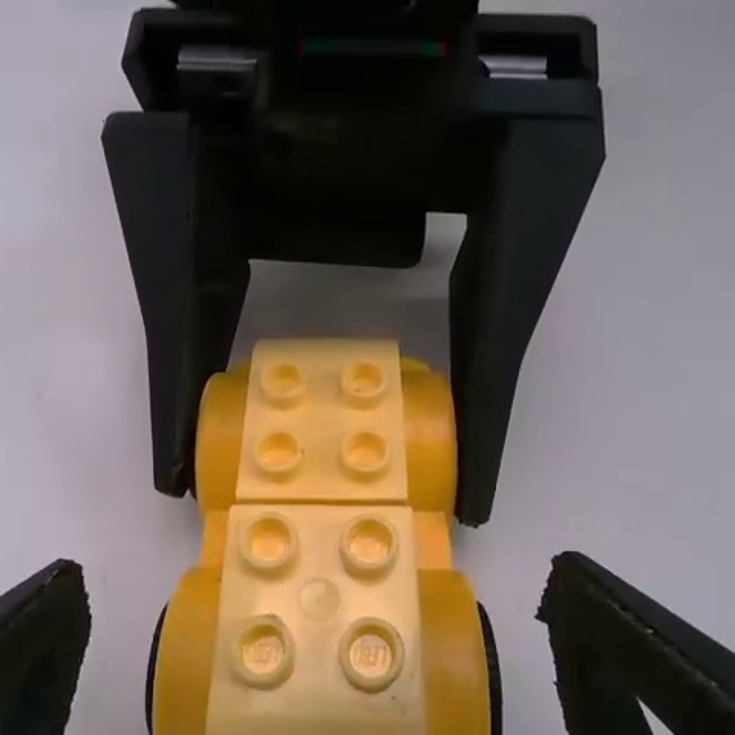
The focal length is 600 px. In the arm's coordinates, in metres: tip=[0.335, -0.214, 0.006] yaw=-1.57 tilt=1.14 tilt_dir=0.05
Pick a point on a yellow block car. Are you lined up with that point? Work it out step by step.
Yellow block car: at (316, 596)
Spot straight below the gripper: (317, 594)
Gap right in the image ≈ 0.000 m
Gap up in the image ≈ 0.000 m
Image right, in the arm's axes = (cos(yaw), sin(yaw)) = (cos(-1.57), sin(-1.57)) = (0.001, -1.000)
Image up, in the arm's axes = (-sin(yaw), cos(yaw)) = (1.000, 0.001)
Move = gap right · image right + gap up · image up = 0.000 · (0.001, -1.000) + 0.000 · (1.000, 0.001) = (0.000, 0.000) m
Target = tip + move = (0.335, -0.214) + (0.000, 0.000) = (0.335, -0.214) m
Length of the move = √(0.000² + 0.000²) = 0.000 m
Lined up (within 0.02 m)? 0.000 < 0.02, so yes
